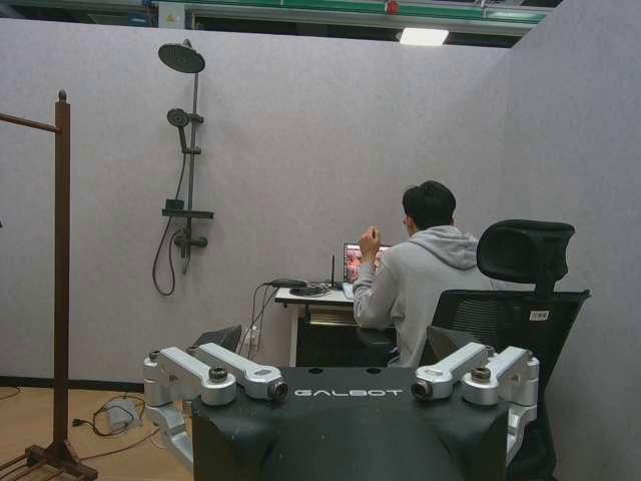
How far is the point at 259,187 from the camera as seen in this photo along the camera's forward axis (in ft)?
6.591

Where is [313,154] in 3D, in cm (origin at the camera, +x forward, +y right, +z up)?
(201.1, -2.9, 41.3)

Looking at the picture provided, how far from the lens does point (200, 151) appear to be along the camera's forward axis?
1.950m

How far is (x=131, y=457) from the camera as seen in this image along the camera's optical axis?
1.481 m

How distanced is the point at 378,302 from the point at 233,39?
5.513 ft

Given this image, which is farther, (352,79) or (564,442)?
(352,79)

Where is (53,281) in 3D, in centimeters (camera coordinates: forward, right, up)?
(199.5, -154.5, -31.9)

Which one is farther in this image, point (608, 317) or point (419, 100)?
point (419, 100)

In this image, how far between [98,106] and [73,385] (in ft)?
5.334

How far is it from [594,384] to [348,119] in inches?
64.04

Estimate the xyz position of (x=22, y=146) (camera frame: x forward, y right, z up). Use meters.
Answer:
(1.961, -1.695, 0.455)

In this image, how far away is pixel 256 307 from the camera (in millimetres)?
2029

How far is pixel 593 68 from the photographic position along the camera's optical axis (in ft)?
4.315

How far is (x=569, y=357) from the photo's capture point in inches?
51.89

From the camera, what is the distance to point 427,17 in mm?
3483

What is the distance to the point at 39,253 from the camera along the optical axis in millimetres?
1985

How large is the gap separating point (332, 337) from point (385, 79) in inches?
57.78

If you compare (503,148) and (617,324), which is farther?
(503,148)

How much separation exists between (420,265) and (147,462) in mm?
1417

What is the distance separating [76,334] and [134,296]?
1.361 ft

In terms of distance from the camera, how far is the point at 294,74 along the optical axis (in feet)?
6.537
